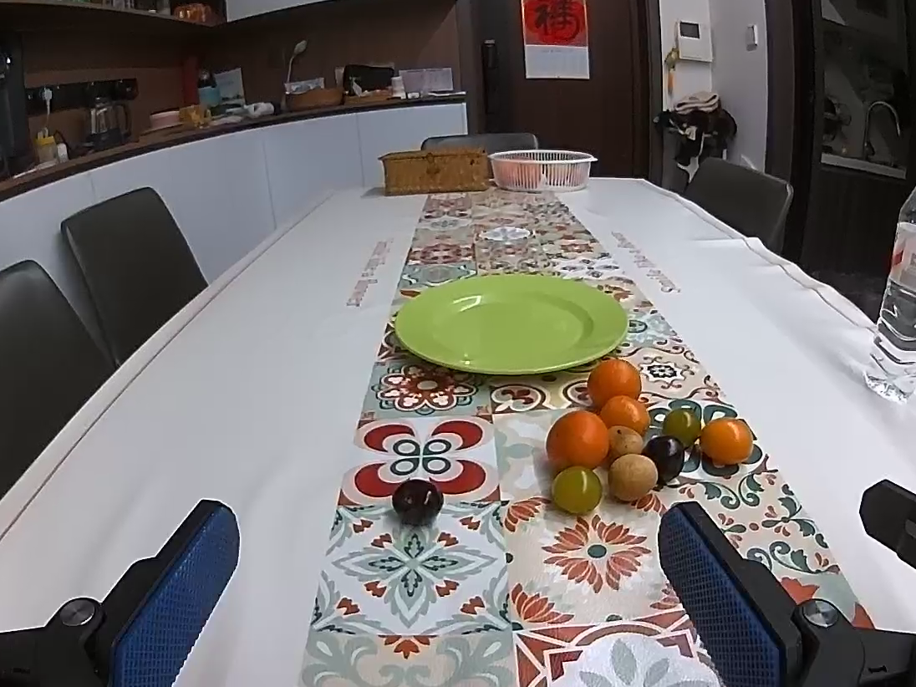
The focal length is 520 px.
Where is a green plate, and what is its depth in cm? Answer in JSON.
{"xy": [494, 324], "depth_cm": 50.5}
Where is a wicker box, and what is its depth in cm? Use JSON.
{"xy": [419, 170], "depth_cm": 118.5}
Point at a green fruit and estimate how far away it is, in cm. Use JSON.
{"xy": [577, 491], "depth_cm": 27.6}
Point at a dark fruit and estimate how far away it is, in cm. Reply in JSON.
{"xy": [414, 498], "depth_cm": 28.0}
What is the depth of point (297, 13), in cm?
184.2
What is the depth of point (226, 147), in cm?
166.8
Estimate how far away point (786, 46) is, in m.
1.438
